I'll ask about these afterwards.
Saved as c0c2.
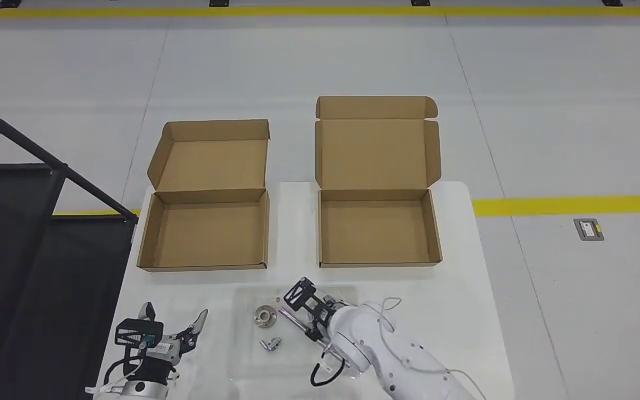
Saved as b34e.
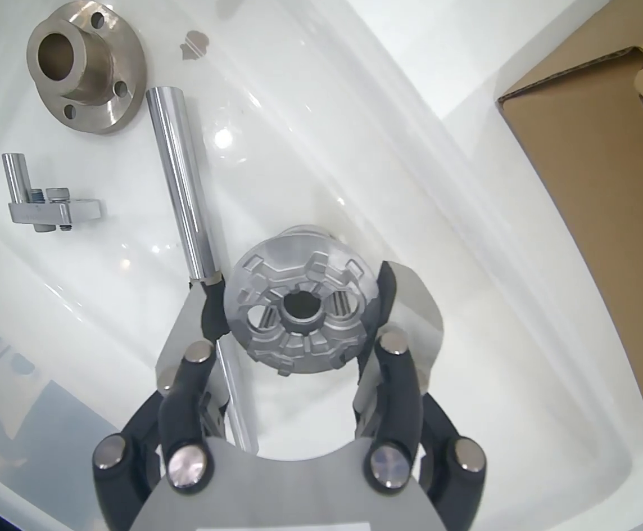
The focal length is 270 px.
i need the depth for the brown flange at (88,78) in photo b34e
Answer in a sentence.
The camera sees the brown flange at (88,78) in photo b34e at a depth of 11 centimeters.
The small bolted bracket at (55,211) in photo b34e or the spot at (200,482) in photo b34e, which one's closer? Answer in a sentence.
Checking the spot at (200,482) in photo b34e against the small bolted bracket at (55,211) in photo b34e, the one with less depth is the spot at (200,482) in photo b34e.
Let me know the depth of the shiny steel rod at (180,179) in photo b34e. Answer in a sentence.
The shiny steel rod at (180,179) in photo b34e has a depth from the camera of 14 centimeters.
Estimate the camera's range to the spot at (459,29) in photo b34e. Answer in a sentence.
Relative to the camera, the spot at (459,29) in photo b34e sits at a depth of 13 centimeters.
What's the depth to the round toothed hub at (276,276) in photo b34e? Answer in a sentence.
The picture puts the round toothed hub at (276,276) in photo b34e at a depth of 10 centimeters.
